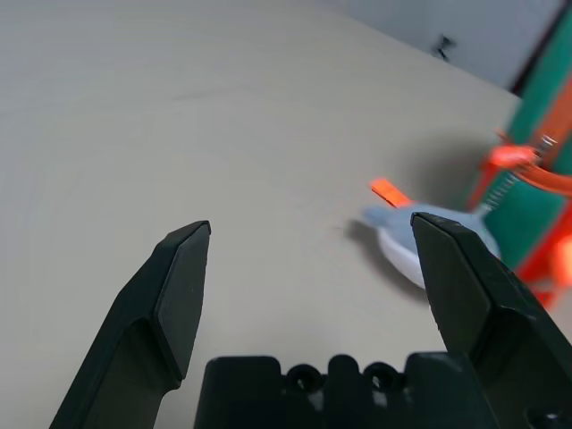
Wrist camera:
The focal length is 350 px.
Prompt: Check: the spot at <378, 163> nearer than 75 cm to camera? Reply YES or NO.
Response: YES

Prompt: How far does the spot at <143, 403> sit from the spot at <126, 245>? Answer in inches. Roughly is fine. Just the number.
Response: 7

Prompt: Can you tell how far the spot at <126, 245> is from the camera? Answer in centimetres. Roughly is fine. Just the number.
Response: 24

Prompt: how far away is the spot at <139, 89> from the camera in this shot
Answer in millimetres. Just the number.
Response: 402

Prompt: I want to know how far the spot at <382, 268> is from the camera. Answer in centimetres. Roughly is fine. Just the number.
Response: 29

